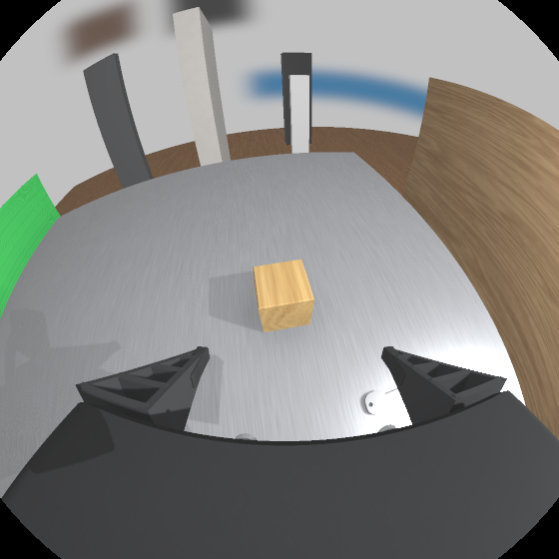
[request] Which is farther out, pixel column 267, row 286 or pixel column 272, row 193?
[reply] pixel column 272, row 193
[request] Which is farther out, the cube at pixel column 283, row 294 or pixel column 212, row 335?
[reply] pixel column 212, row 335
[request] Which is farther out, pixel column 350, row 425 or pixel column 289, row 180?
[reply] pixel column 289, row 180
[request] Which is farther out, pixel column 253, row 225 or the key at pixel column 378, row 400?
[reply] pixel column 253, row 225
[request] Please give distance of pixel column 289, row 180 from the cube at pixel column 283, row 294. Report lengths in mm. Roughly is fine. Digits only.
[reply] 314
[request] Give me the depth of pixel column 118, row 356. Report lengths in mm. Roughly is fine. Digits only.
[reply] 198
